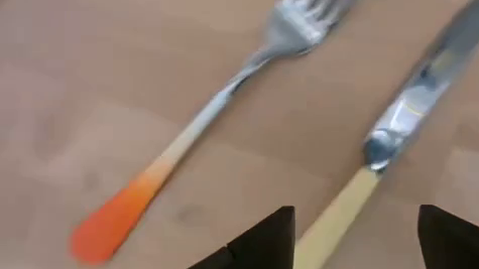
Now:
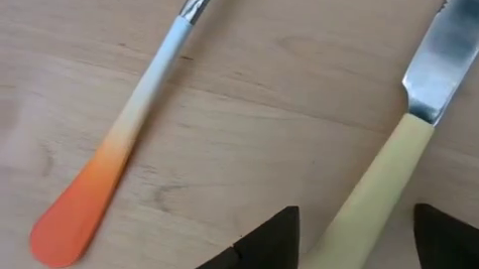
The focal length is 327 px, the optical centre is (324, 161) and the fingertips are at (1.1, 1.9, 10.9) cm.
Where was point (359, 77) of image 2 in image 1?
[333, 142]
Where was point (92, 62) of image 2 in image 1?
[146, 112]
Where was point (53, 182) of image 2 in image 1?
[95, 196]
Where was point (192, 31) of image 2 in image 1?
[229, 100]
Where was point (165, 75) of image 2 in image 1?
[204, 128]
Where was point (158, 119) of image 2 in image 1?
[190, 159]
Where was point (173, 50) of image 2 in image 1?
[214, 112]
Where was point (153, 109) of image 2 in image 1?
[189, 151]
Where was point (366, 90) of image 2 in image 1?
[335, 152]
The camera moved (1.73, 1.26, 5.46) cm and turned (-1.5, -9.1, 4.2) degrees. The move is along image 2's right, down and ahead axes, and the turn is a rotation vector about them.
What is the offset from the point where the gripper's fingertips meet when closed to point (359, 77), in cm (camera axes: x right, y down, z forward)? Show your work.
Same point in image 1: (333, 142)
Lens distortion: small
Corrected for the turn = (333, 142) rotated by (1.5, 9.1, -4.2) degrees = (384, 130)
Disparity in y = 130 - 77 = 53 px
Pixels from centre = 130 - 161 = -31 px
Depth = (focal length * move down - pixels from centre * move ahead) / disparity = (327 * 1.26 - (-31) * 5.46) / 53 = (412.02 - (-169.26)) / 53 = 581.28 / 53 = 11.0 cm
Right of the camera = (x - centre x) * depth / focal length = (359 - 324) * 11.0 / 327 = 1.2 cm
Down from the camera = (y - centre y) * depth / focal length = (77 - 161) * 11.0 / 327 = -2.8 cm
Offset = (right, down, depth) - fingertips = (1.2, -2.8, 11.0) - (1.1, 1.9, 10.9) = (0.1, -4.7, 0.1) cm
Would closing now pinch that exact spot? no
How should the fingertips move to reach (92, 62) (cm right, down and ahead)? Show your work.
Same point in image 1: (146, 112)
Lens distortion: small
Corrected for the turn = (146, 112) rotated by (1.5, 9.1, -4.2) degrees = (205, 117)
Disparity in x = 205 - 92 = 113 px
Pixels from centre = 205 - 324 = -119 px
Depth = (focal length * move right - pixels from centre * move ahead) / disparity = (327 * 1.73 - (-119) * 5.46) / 113 = (565.71 - (-649.74)) / 113 = 1215.45 / 113 = 10.8 cm
Right of the camera = (x - centre x) * depth / focal length = (92 - 324) * 10.8 / 327 = -7.7 cm
Down from the camera = (y - centre y) * depth / focal length = (62 - 161) * 10.8 / 327 = -3.3 cm
Offset = (right, down, depth) - fingertips = (-7.7, -3.3, 10.8) - (1.1, 1.9, 10.9) = (-8.8, -5.2, -0.1) cm
Would closing now pinch that exact spot? no
